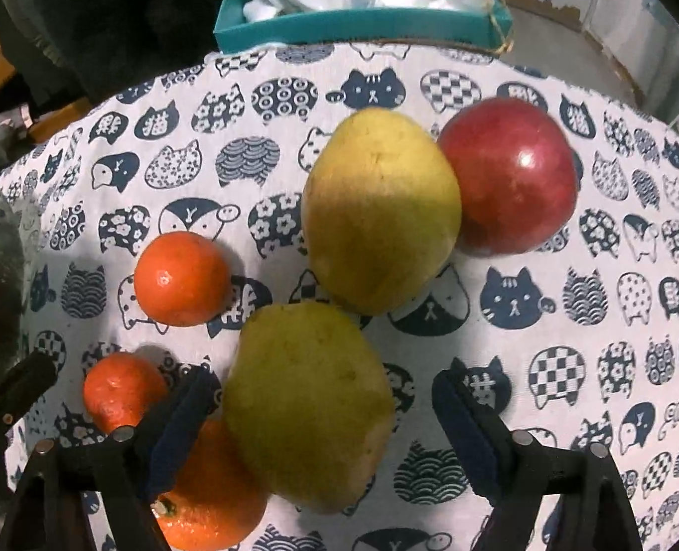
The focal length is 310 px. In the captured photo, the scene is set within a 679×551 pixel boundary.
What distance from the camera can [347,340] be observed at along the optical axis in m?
0.099

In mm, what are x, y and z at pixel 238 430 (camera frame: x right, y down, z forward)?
(-33, 51, 87)

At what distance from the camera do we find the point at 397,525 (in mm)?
111

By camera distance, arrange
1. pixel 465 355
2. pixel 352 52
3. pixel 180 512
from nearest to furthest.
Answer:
pixel 180 512 → pixel 465 355 → pixel 352 52

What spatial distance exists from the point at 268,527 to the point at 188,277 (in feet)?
0.421

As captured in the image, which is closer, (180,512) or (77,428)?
(180,512)

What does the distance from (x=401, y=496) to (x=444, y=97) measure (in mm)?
225

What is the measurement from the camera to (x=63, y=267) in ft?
0.453

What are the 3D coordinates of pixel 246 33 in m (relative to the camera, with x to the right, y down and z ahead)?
(-0.094, -0.266, 0.245)

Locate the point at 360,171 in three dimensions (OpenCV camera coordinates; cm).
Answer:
(0.7, -3.3, 9.4)

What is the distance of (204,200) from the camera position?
0.529ft

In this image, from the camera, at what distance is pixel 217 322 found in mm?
147

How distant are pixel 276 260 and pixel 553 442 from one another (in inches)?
7.10

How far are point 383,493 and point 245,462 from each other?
72 mm

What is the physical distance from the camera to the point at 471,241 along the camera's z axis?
0.127m

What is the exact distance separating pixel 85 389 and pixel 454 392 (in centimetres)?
15.8

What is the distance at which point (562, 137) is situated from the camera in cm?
9.3

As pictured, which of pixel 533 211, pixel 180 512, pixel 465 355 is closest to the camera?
pixel 180 512

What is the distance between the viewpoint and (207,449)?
9.2cm

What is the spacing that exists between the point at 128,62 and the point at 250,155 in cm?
46.0

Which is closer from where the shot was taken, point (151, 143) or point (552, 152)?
point (552, 152)

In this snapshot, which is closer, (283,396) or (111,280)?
(283,396)

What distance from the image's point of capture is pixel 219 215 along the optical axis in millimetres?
159
